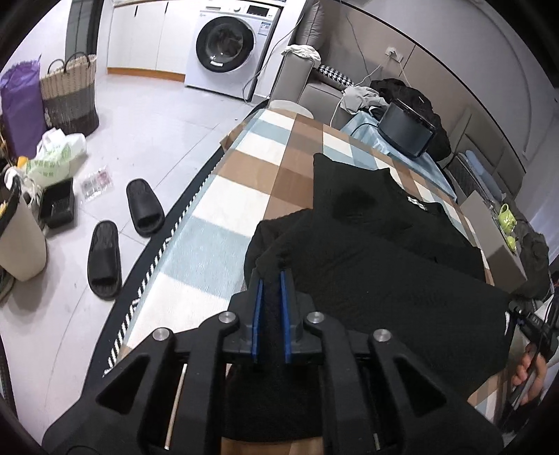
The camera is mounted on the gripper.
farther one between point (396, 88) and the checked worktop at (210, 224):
point (396, 88)
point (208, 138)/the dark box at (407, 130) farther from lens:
point (208, 138)
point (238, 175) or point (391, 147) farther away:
point (391, 147)
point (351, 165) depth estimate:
41cm
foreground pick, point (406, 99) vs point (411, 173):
point (411, 173)
